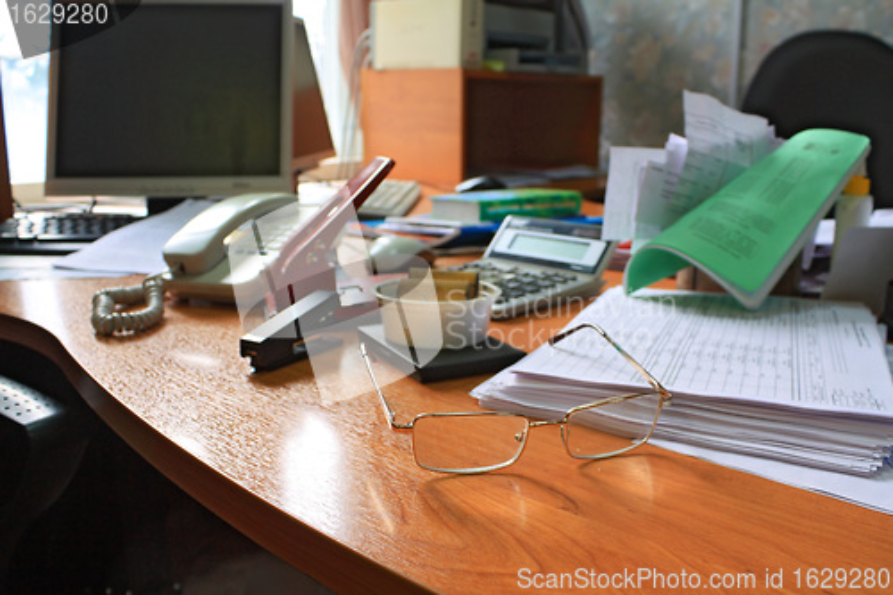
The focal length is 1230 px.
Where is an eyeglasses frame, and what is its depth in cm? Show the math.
Pixel: (531, 420)
Endpoints: (388, 420), (670, 395)
Apparent span = √((670 - 388)² + (420 - 395)²) = 283 px
Real span ≈ 13.8 cm
Depth = focal length × real span / apparent span = 1230 × 13.8 / 283 = 60.0 cm
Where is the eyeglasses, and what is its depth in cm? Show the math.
Pixel: (513, 427)
Endpoints: (392, 427), (670, 399)
Apparent span = √((670 - 392)² + (427 - 399)²) = 279 px
Real span ≈ 13.6 cm
Depth = focal length × real span / apparent span = 1230 × 13.6 / 279 = 60.0 cm
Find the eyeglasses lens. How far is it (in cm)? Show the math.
Pixel: (468, 442)
Endpoints: (413, 444), (525, 438)
Apparent span = √((525 - 413)² + (444 - 438)²) = 112 px
Real span ≈ 5.4 cm
Depth = focal length × real span / apparent span = 1230 × 5.4 / 112 = 59.3 cm
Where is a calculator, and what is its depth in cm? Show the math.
Pixel: (542, 263)
Endpoints: (452, 268), (615, 247)
Apparent span = √((615 - 452)² + (268 - 247)²) = 164 px
Real span ≈ 11.7 cm
Depth = focal length × real span / apparent span = 1230 × 11.7 / 164 = 87.8 cm
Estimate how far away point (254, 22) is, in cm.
115.0
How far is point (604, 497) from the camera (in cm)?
55.0
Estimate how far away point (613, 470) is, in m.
0.573
